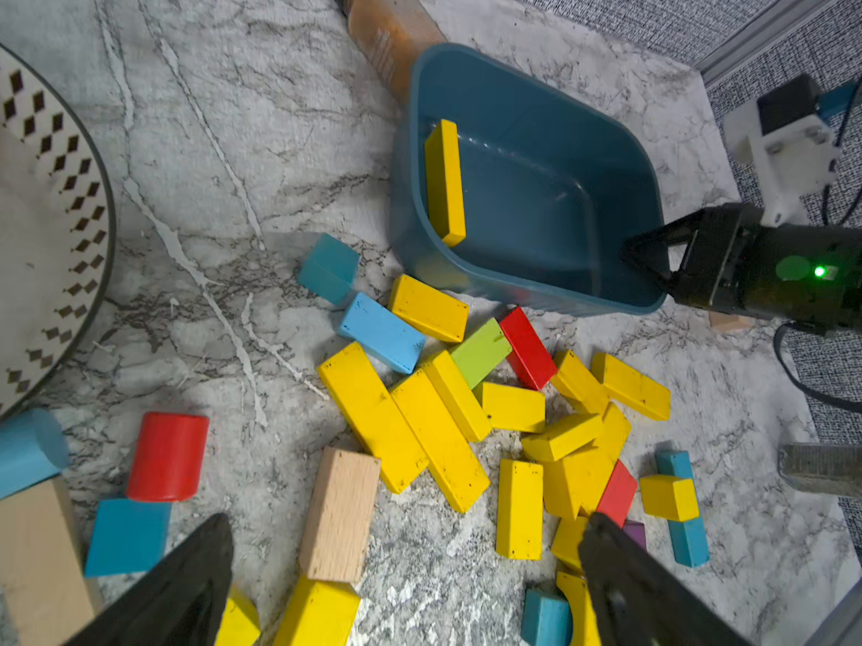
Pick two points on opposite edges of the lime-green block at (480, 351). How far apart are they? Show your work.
Actual size ≈ 2.9 cm
Opposite edges: (469, 337), (494, 368)
Size in pixels = √((494 - 469)² + (368 - 337)²) = 40 px
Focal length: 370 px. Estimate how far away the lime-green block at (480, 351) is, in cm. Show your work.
Distance from the camera = focal length · actual size / size in pixels = 370 · 2.9 / 40 = 26.8 cm
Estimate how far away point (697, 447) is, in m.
0.38
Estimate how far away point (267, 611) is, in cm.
19.8
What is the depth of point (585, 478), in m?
0.28
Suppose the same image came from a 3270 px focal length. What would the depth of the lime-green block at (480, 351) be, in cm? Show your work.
Distance from the camera = focal length · actual size / size in pixels = 3270 · 2.9 / 40 = 237.1 cm
